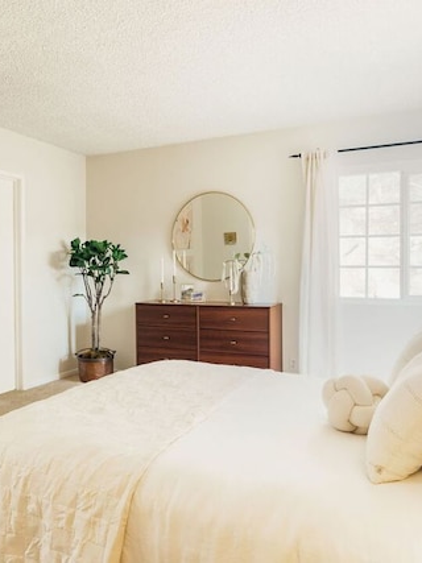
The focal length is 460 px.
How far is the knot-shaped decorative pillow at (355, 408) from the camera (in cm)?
163.6
